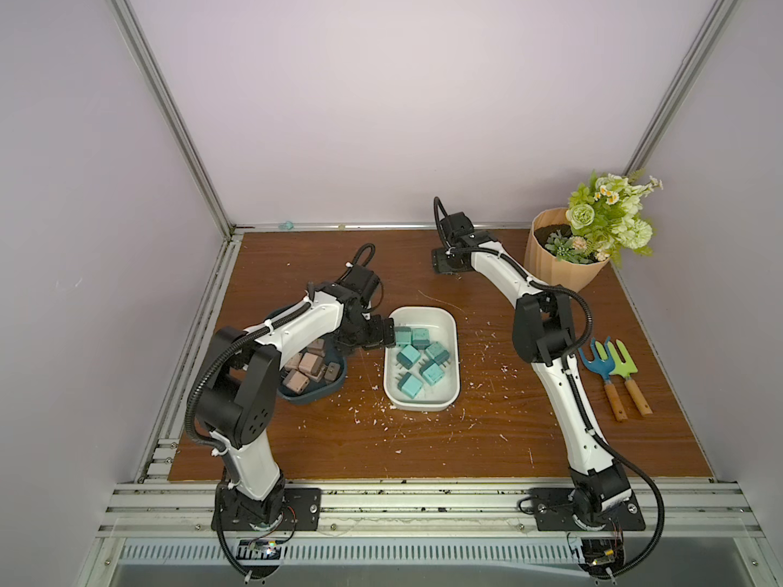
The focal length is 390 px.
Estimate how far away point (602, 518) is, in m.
0.673
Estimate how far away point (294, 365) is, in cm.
90.7
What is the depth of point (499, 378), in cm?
91.9
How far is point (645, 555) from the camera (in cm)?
68.2
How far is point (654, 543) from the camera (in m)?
0.683
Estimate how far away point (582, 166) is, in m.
1.087
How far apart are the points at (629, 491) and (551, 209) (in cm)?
63.9
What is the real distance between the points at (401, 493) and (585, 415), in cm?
38.4
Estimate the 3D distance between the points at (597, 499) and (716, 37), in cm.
92.9
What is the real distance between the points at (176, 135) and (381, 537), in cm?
101.4
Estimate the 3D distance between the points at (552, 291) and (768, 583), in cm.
62.1
